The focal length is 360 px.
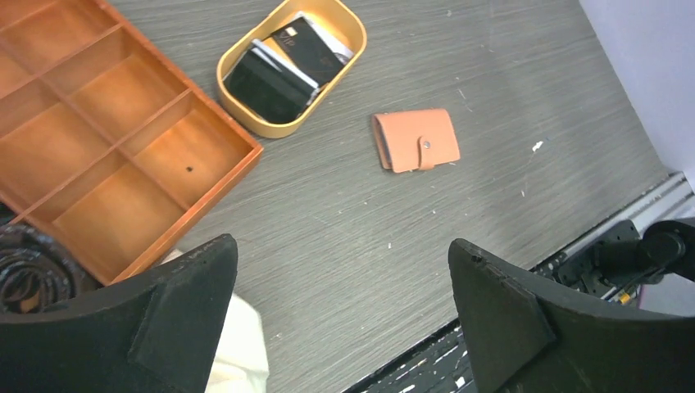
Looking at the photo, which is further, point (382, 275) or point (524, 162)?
point (524, 162)

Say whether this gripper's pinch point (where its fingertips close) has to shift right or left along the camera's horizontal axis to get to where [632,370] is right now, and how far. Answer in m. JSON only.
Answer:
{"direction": "right", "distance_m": 0.048}

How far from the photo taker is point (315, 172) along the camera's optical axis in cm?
41.0

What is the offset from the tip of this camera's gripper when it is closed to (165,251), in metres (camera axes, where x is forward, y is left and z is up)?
(0.174, 0.165, -0.031)

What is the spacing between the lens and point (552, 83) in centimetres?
59.0

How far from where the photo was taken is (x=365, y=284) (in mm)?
401

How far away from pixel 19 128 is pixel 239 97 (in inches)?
7.71

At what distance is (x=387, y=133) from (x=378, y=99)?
59 millimetres

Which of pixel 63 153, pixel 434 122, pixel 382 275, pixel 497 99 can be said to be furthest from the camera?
pixel 497 99

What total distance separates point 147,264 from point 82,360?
26.6 centimetres

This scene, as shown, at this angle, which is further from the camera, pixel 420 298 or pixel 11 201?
pixel 420 298

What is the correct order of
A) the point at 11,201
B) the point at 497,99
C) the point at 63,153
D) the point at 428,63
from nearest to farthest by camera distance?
the point at 11,201 → the point at 63,153 → the point at 428,63 → the point at 497,99

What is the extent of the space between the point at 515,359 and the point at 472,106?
484 mm

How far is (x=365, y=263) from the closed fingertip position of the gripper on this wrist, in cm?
26.4

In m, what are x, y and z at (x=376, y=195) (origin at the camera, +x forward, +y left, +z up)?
(0.431, -0.036, 0.004)

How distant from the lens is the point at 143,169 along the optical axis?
0.312 m

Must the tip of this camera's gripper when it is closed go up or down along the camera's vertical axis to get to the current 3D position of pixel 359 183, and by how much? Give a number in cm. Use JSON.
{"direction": "up", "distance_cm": 3.6}

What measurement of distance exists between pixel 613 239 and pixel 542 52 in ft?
1.073

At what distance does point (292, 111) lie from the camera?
1.278 ft

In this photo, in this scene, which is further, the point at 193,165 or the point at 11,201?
the point at 193,165

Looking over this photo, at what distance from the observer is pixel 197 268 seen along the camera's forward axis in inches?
4.28

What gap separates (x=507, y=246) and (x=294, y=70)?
35.9 centimetres

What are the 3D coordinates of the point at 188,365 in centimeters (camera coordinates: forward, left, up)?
(10.2, 4.6, -4.8)

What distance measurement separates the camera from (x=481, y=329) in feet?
0.364

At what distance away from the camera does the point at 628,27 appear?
0.638 metres

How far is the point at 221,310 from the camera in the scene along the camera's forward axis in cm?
12.9

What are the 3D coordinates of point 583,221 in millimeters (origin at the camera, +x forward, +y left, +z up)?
(544, -367, -35)
